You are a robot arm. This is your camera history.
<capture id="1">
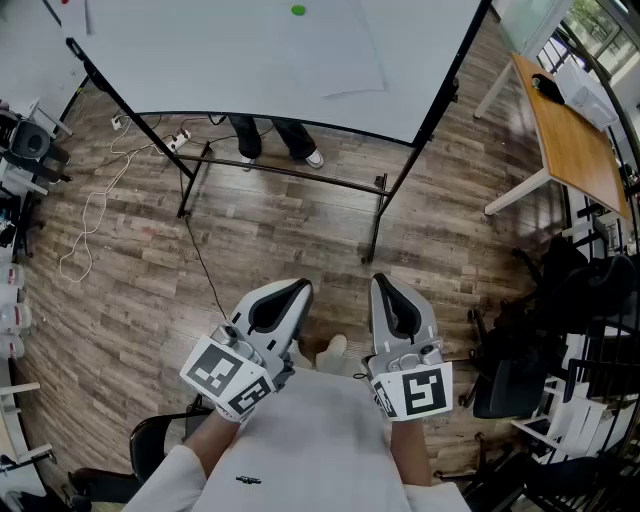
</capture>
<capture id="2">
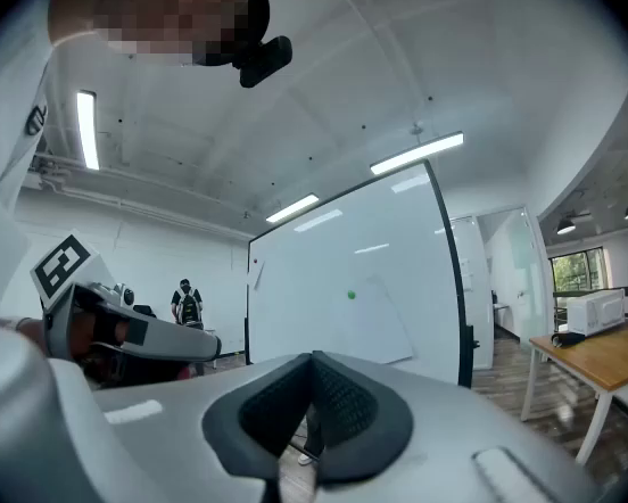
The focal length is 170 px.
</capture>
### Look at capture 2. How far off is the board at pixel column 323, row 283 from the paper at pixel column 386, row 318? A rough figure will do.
Roughly 297 mm.

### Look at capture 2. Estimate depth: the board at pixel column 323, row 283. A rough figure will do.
Roughly 730 mm.

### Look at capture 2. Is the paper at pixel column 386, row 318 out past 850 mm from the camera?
No.

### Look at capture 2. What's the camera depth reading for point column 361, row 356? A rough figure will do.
Roughly 548 mm.

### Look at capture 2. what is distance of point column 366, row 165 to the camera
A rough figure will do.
Roughly 3129 mm.

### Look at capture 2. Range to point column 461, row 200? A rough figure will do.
Roughly 2613 mm.

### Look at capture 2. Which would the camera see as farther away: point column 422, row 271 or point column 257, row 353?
Point column 257, row 353.

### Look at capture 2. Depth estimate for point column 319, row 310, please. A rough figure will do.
Roughly 717 mm.

